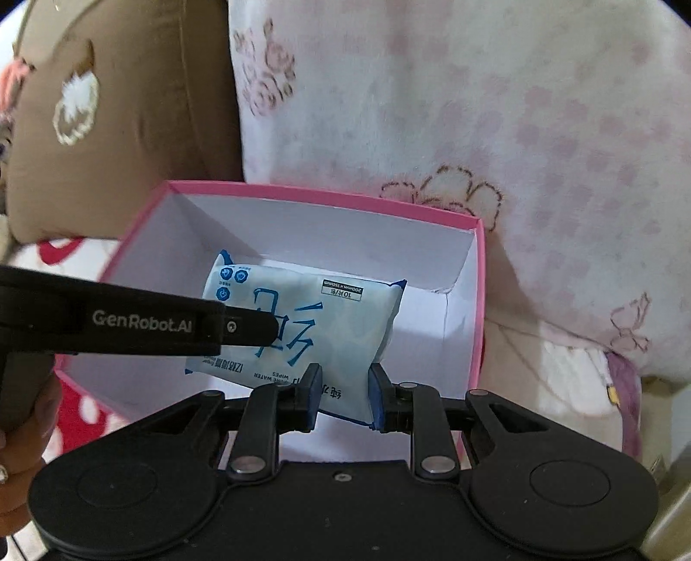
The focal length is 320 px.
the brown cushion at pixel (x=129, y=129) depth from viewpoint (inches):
9.2
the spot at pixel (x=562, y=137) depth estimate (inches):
6.4
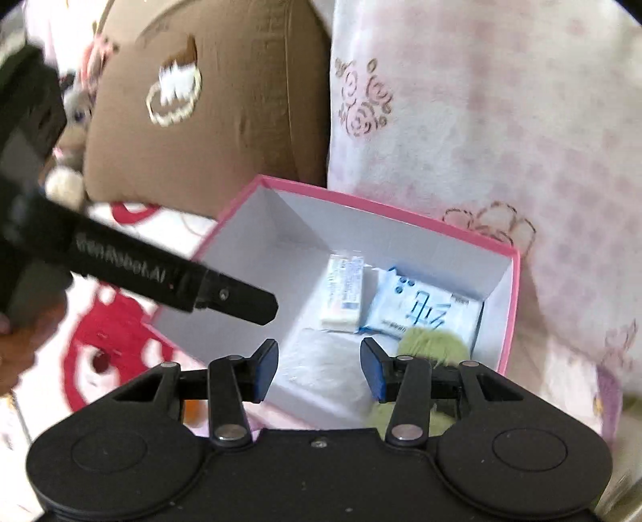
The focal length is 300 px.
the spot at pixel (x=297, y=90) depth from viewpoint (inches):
11.0
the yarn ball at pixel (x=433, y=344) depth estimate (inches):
8.9
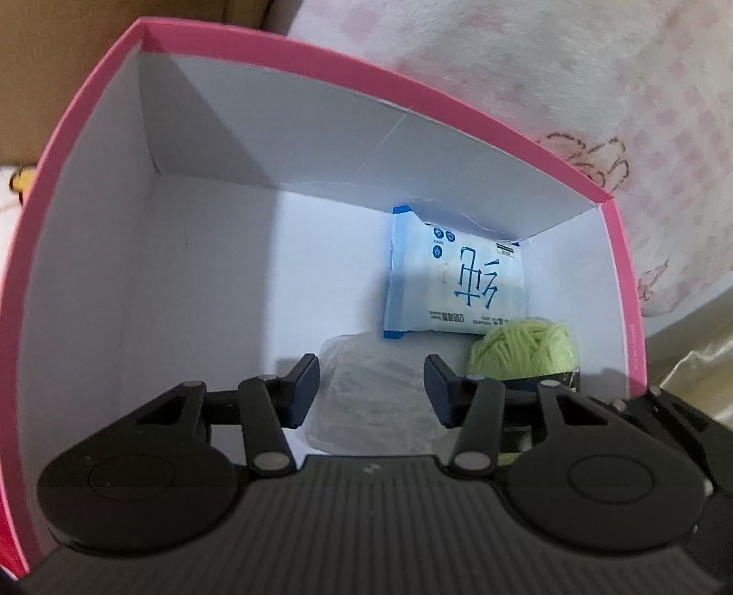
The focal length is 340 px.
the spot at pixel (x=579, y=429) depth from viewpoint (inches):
2.5
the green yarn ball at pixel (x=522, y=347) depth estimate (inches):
6.7
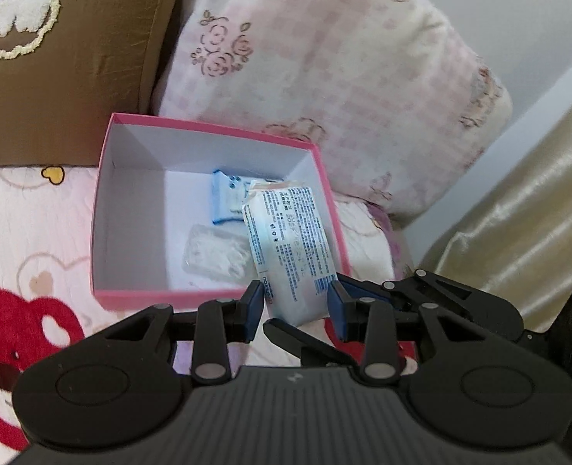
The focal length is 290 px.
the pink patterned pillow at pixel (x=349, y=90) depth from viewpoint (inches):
13.5
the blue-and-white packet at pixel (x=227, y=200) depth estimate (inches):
15.7
